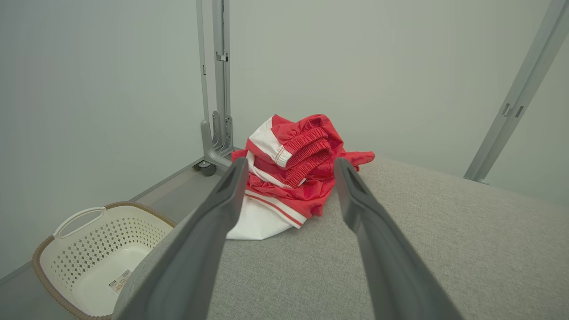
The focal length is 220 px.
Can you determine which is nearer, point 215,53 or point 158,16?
point 158,16

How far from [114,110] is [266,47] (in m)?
0.54

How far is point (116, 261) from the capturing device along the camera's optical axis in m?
0.59

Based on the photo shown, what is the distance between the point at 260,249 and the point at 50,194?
556 mm

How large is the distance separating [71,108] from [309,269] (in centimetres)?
61.3

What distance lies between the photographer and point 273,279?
0.796ft

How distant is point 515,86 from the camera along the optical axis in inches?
22.95

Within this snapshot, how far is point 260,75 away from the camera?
87.4 cm

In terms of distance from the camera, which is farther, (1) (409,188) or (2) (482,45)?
(2) (482,45)

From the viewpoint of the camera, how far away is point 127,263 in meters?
0.60

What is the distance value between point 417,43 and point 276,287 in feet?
2.43

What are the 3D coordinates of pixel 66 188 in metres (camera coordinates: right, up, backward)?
(-0.533, -0.088, -0.510)

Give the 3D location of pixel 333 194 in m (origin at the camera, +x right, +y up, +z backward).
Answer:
(0.083, -0.069, -0.366)

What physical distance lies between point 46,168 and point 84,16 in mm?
349

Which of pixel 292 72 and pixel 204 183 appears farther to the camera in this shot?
pixel 204 183

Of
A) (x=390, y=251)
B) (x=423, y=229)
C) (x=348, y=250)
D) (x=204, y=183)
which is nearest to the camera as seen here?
(x=390, y=251)

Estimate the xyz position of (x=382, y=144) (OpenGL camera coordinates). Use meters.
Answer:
(0.360, 0.032, -0.793)

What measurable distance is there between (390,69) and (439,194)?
0.46m

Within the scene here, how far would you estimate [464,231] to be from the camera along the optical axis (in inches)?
12.27

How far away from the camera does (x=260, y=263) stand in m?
0.26

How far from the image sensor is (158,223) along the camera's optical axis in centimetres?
56.3

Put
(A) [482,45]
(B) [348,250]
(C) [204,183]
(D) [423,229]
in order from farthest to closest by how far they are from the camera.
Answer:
(C) [204,183] → (A) [482,45] → (D) [423,229] → (B) [348,250]

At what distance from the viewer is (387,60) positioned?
0.68 meters
